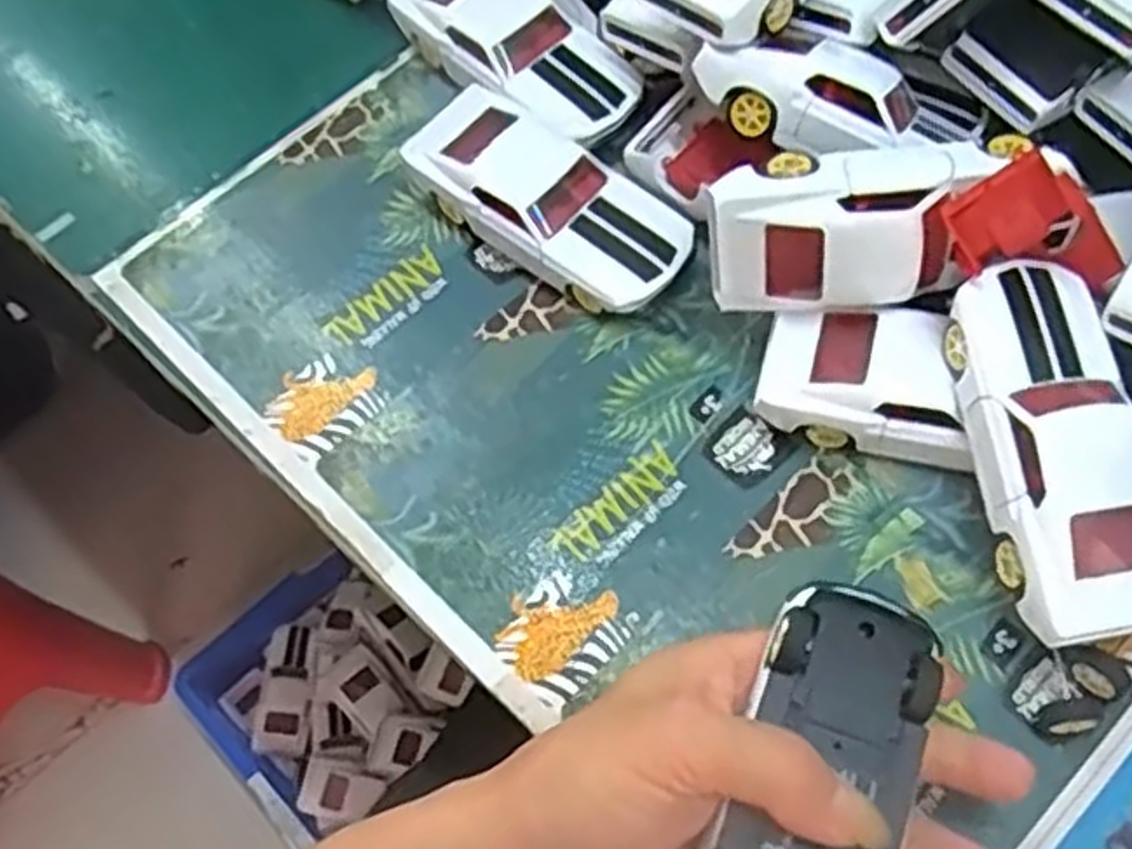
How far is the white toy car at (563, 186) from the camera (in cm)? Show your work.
Opposite edges: (425, 125), (668, 287)
True span ~ 12.2 cm
Span in pixels = sqrt((668 - 425)**2 + (287 - 125)**2) = 292 px
Focal length ~ 1070 px
Distance = focal length * true span / span in pixels = 1070 * 12.2 / 292 = 44.7 cm
